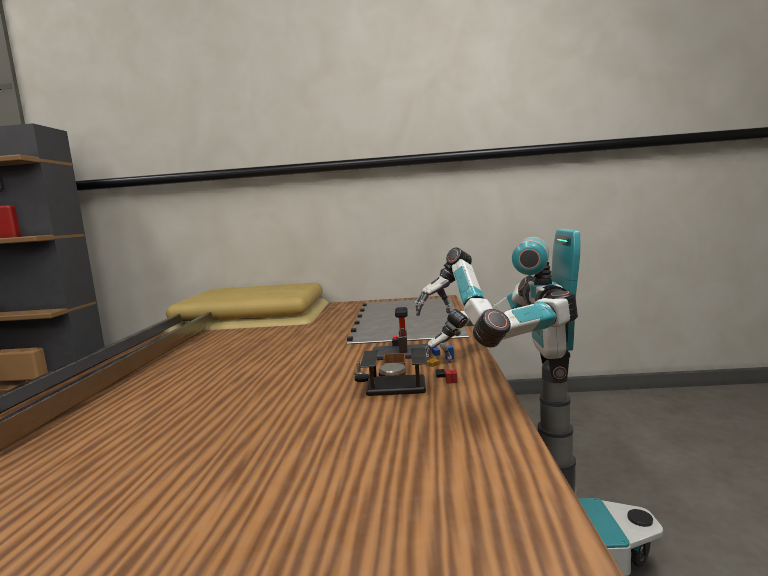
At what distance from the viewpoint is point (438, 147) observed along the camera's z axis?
365.7cm

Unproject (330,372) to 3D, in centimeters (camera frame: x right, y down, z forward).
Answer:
(-24.7, 39.1, 212.5)

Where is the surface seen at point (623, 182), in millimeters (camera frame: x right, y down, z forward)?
(1896, -835, 3636)

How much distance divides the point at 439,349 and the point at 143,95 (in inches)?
126.81

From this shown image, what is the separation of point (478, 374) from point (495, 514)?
0.920 meters

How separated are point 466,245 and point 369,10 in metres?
1.958

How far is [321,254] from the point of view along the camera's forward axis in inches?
151.33

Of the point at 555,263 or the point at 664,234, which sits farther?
the point at 664,234

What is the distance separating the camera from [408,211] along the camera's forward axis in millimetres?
3752

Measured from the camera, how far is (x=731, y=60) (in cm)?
345.5

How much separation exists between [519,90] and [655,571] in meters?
3.176

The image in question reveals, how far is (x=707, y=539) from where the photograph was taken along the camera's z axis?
7.049 ft

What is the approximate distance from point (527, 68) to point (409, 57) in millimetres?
911

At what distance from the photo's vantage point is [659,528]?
194.1cm

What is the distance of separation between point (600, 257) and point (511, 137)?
3.977 ft

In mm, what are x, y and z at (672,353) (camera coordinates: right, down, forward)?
(2415, 548, 3845)

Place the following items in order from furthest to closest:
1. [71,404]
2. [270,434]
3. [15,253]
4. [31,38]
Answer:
1. [31,38]
2. [15,253]
3. [71,404]
4. [270,434]

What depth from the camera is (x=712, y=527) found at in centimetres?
222.2

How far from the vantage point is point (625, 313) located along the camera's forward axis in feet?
12.494

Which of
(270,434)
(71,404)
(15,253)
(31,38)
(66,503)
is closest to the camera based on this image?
(66,503)

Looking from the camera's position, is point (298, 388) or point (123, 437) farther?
point (298, 388)

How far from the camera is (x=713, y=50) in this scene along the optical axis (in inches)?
135.80

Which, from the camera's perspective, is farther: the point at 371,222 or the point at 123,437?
the point at 371,222
